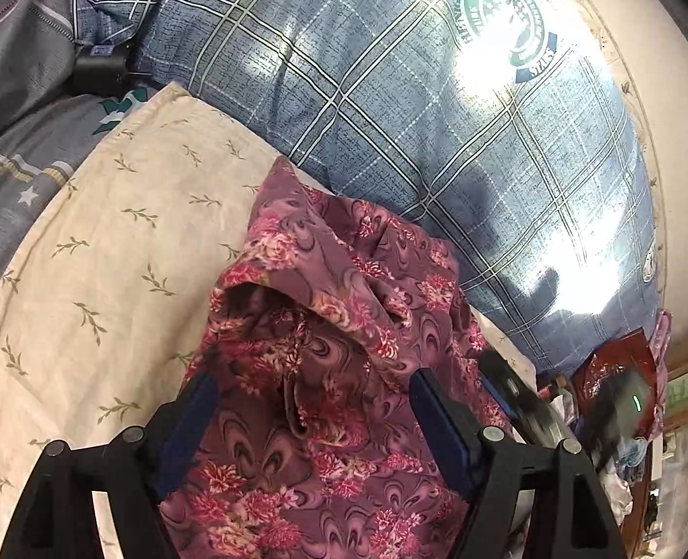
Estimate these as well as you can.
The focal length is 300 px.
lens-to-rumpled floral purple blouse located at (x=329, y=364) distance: 0.192 m
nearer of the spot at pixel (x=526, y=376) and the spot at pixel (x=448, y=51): the spot at pixel (x=448, y=51)
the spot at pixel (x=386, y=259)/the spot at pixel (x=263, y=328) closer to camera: the spot at pixel (x=263, y=328)
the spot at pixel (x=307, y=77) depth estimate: 0.241 m
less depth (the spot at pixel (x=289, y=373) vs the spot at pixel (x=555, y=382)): the spot at pixel (x=289, y=373)
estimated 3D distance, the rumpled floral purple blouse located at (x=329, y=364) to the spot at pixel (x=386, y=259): 0.124 m
